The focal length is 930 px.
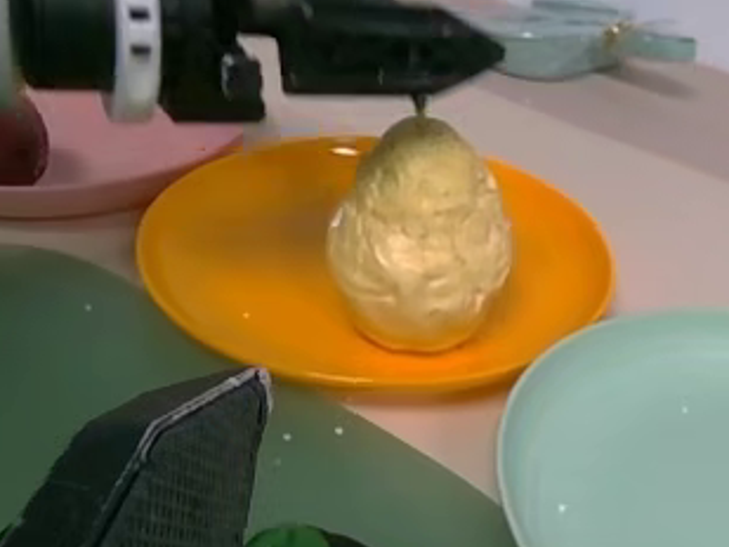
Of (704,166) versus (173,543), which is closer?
(173,543)

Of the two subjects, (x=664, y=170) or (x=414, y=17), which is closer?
(x=414, y=17)

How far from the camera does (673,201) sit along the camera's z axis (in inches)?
19.31

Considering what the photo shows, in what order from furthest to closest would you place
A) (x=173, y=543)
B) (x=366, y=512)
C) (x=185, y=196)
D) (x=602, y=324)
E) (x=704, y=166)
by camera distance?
(x=704, y=166), (x=185, y=196), (x=602, y=324), (x=366, y=512), (x=173, y=543)

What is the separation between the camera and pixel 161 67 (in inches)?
11.70

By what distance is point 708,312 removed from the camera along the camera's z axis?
1.191 feet

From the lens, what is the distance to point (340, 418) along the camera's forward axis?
326mm

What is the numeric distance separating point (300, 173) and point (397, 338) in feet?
0.47

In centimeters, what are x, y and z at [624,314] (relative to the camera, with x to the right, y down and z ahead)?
(11.3, 1.8, 39.5)

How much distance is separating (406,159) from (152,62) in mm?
88

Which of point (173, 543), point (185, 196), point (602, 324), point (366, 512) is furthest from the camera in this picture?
point (185, 196)

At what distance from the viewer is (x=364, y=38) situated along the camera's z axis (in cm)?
30.3

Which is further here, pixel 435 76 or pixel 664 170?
pixel 664 170

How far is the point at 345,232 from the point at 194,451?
0.821 ft

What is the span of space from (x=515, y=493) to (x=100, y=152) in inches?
11.89

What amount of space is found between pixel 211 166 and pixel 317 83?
0.15 m

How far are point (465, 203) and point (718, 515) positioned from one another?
0.14 metres

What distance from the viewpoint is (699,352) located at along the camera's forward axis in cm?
35.4

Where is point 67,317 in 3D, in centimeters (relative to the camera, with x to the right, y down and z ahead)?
(-11.2, 1.7, 37.3)

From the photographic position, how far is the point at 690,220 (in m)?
0.47

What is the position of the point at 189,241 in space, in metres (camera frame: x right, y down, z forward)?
(-0.073, -0.013, 0.418)

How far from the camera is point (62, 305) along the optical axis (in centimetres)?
37.9

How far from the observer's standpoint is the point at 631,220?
1.545 ft
